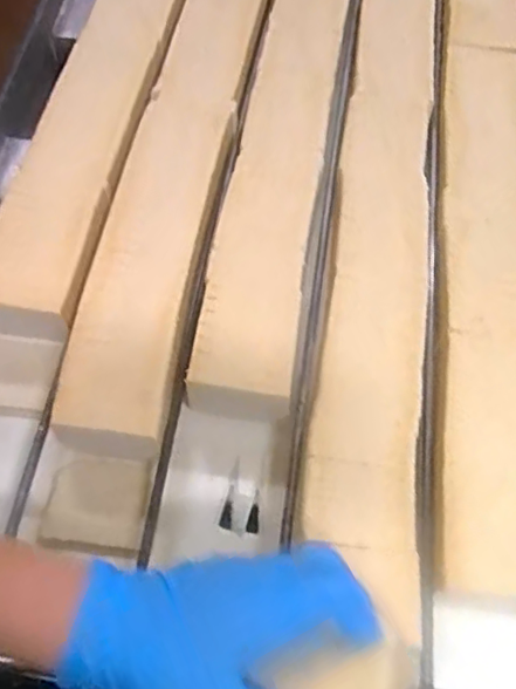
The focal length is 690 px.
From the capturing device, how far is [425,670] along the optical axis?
43.1 centimetres

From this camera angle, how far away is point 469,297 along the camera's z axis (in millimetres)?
547

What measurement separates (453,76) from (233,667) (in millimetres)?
582

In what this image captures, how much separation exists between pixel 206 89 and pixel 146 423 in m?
0.35

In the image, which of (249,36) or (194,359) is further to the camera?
(249,36)

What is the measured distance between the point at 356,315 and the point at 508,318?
0.391ft

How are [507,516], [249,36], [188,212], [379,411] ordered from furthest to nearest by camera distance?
[249,36]
[188,212]
[379,411]
[507,516]

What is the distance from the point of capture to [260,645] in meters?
0.34

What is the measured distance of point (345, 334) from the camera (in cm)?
53.4

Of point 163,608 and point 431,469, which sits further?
point 431,469

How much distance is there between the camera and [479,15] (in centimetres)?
72.1

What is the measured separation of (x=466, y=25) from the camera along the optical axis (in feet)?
2.35

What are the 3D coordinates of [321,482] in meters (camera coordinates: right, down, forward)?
(0.043, 0.094, 0.472)

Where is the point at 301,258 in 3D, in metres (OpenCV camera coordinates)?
(0.036, -0.071, 0.567)

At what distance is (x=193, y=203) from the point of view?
589 millimetres

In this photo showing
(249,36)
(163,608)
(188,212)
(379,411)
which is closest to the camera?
(163,608)

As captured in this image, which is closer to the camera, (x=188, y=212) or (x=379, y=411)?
(x=379, y=411)

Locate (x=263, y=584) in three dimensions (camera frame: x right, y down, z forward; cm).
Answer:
(0.3, 12.0, 34.8)

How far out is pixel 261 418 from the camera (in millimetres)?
548

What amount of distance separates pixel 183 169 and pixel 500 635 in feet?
1.45

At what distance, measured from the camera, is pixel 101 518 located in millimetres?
504

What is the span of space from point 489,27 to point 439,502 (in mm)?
510

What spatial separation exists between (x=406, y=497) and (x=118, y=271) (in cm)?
28.1
